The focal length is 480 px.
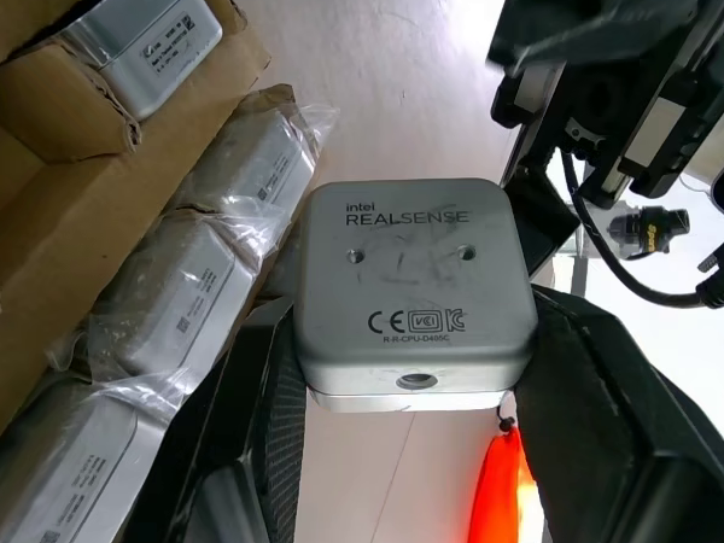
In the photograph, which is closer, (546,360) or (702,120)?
(546,360)

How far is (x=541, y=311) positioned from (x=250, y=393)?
52 mm

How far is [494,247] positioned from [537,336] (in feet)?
0.06

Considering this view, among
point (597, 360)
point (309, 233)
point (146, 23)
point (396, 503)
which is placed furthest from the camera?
point (396, 503)

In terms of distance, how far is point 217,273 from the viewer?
0.15m

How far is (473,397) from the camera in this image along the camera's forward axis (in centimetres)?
9.3

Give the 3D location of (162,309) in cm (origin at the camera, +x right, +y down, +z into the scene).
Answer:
(-5.4, 1.0, 12.8)

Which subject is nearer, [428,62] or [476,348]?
[476,348]

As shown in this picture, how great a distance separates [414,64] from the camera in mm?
352

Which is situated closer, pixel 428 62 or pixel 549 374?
pixel 549 374

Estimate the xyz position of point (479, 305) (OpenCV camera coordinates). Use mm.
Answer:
(21, 6, 85)

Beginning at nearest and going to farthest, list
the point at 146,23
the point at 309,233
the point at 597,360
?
the point at 597,360 < the point at 309,233 < the point at 146,23

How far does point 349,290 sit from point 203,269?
2.85 inches

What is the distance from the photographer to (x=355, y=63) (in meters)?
0.28

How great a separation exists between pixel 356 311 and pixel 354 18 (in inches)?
9.88

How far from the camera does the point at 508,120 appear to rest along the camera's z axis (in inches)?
5.69

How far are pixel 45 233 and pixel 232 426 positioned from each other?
8.3 centimetres

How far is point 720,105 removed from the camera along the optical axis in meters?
0.12

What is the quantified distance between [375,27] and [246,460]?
30.4 cm

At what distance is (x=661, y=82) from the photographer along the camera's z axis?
11.9 cm

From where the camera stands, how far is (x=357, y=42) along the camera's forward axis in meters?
0.28

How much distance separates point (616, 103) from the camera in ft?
0.42

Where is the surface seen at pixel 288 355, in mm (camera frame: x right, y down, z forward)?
(-12, 14, 80)
